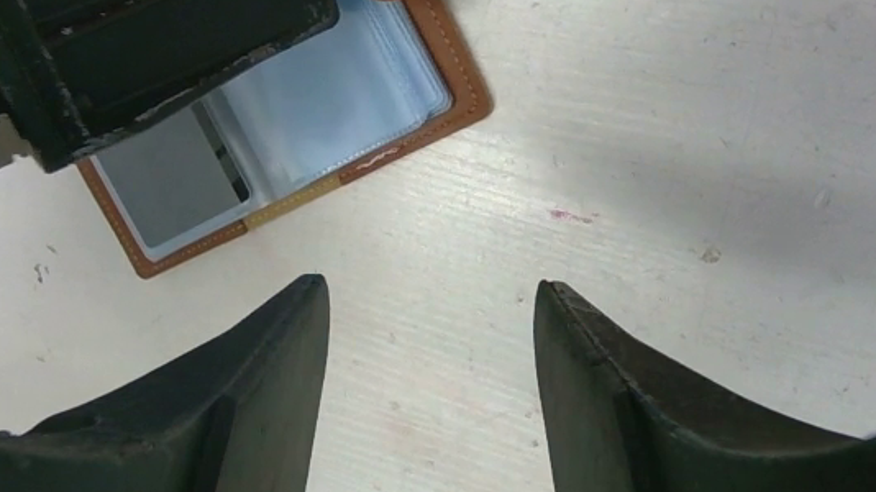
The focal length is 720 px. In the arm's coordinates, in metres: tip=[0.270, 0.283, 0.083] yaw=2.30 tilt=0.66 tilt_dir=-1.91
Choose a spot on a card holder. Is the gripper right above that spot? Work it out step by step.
Card holder: at (373, 89)
Going straight down, the gripper lands at: (519, 193)
Offset right in the image ≈ -0.044 m
Offset up in the image ≈ 0.031 m
Image right, in the arm's axes = (cos(yaw), sin(yaw)) = (cos(2.30), sin(2.30)) = (-0.666, 0.746)
Image up, in the arm's axes = (-sin(yaw), cos(yaw)) = (-0.746, -0.666)
Move = offset right * image right + offset up * image up = -0.044 * (-0.666, 0.746) + 0.031 * (-0.746, -0.666) = (0.006, -0.053) m
Goal = tip + move = (0.270, 0.283) + (0.006, -0.053) = (0.276, 0.230) m
Distance to move = sqrt(0.006^2 + (-0.053)^2) = 0.053 m
Lined up (within 0.02 m)? 0.053 >= 0.02, so no
